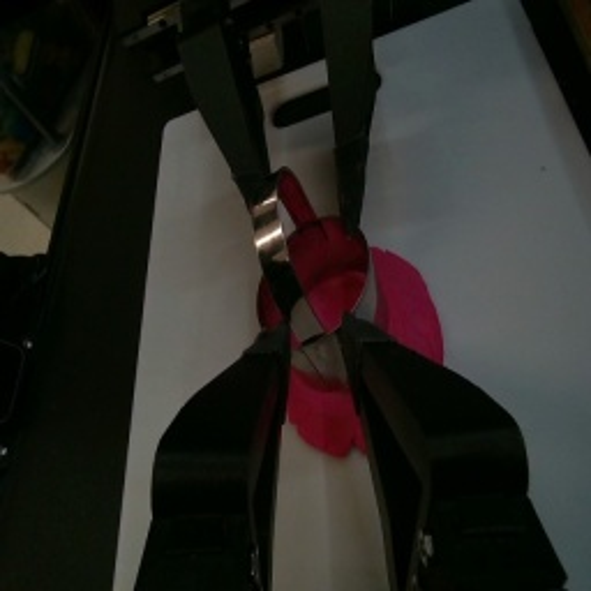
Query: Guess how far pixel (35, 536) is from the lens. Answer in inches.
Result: 8.0 inches
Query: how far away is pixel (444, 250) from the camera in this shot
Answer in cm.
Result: 19.0 centimeters
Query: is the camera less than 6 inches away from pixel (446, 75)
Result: No
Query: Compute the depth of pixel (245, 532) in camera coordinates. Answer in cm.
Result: 7.0 centimeters
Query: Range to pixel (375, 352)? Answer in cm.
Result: 10.8 centimeters
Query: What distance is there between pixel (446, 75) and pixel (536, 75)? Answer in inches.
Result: 2.0 inches
